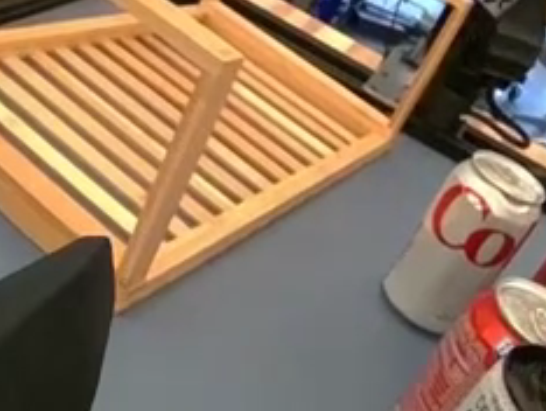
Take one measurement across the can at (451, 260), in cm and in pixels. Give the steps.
Physical size ≈ 12.6 cm
Opposite edges: (411, 321), (516, 164)
Size in the image = sqrt((516 - 411)^2 + (321 - 164)^2) = 189 px
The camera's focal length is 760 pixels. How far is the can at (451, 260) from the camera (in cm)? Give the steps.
Depth = focal length * physical size / size in the image = 760 * 12.6 / 189 = 50.7 cm
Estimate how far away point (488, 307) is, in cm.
36.3
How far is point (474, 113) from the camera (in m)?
0.776
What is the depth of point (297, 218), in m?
0.563
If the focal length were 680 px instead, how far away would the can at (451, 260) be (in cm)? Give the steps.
Depth = focal length * physical size / size in the image = 680 * 12.6 / 189 = 45.3 cm
